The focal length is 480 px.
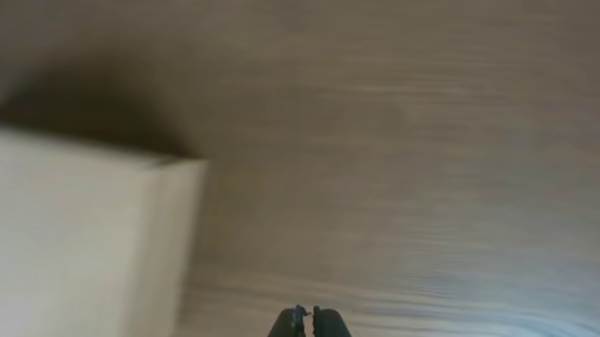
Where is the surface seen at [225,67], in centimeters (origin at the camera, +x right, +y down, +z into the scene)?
(-5.8, -7.9, 37.4)

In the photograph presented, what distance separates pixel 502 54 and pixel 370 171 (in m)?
0.132

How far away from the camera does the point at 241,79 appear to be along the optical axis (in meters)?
0.373

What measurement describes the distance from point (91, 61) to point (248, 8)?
133mm

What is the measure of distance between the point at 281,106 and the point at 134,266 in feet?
0.526

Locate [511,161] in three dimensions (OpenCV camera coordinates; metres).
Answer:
(0.157, -0.006, 0.352)

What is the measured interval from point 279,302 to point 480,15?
264mm

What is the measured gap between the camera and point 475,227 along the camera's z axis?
35.5 cm

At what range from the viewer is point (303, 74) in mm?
368

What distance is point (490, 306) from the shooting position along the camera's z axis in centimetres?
35.4

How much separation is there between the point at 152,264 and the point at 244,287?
0.297 ft

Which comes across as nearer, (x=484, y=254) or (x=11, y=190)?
(x=11, y=190)

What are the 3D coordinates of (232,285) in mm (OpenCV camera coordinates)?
(-51, 90, 374)

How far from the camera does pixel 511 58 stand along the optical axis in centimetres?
35.2

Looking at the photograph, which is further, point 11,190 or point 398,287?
point 398,287

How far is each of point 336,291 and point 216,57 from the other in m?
0.202

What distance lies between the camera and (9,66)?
391mm

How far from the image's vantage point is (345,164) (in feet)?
1.196

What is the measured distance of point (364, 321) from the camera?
36.3 centimetres

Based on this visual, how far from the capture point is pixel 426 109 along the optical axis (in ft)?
1.175

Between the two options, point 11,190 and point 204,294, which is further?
point 204,294
